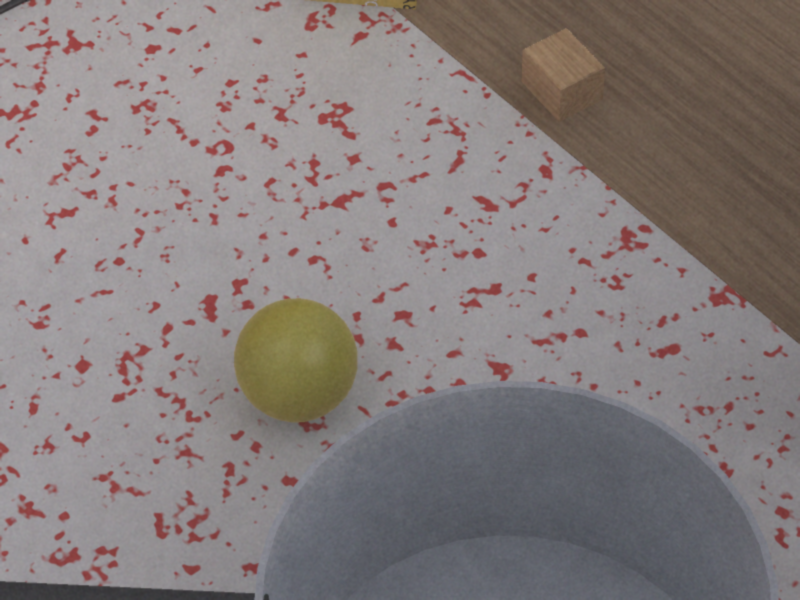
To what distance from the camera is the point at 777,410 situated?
3.497ft

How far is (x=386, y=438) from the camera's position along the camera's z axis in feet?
3.089

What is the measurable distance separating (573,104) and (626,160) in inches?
1.60

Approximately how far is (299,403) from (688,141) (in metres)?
0.264

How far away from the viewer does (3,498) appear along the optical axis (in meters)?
1.047

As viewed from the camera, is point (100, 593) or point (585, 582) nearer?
point (100, 593)

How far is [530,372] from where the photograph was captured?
1.082 meters

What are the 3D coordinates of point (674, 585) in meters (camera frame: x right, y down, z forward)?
(0.118, 0.123, 0.993)

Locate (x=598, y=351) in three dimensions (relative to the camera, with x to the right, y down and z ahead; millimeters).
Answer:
(94, 24, 1089)

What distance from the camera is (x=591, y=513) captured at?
996mm

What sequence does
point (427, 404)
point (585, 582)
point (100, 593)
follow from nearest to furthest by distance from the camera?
1. point (100, 593)
2. point (427, 404)
3. point (585, 582)

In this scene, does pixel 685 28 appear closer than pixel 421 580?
No

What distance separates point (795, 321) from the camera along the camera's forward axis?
1.095 meters

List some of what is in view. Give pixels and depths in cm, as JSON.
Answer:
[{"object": "ball", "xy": [295, 360], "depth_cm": 102.6}]

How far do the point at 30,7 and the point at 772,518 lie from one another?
48.8 centimetres

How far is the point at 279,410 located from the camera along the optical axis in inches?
40.89

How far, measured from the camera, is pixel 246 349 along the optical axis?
3.402ft

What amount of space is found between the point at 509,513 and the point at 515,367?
0.318ft
